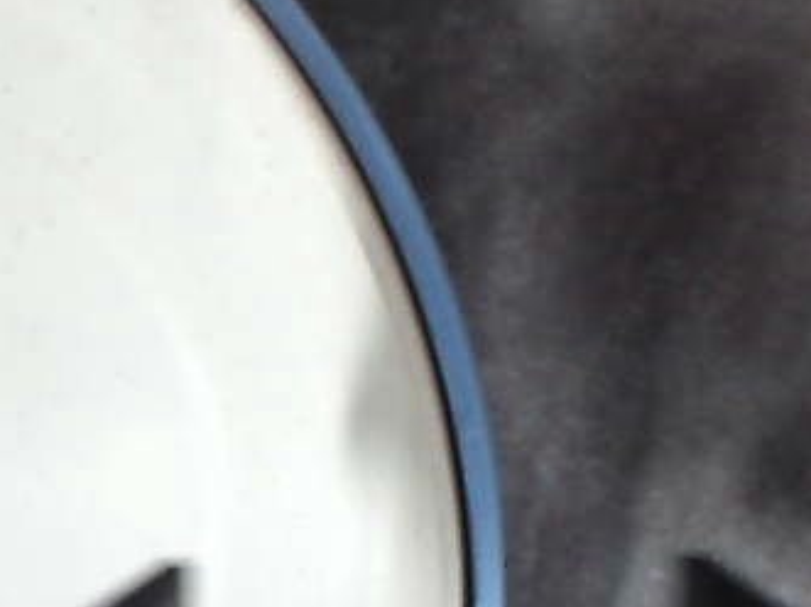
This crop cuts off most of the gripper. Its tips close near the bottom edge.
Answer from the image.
Moving straight along its axis, the tool tip reaches the level of the white plate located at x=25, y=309 after 1.6 inches.
From the hand's current position, the white plate is to the left.
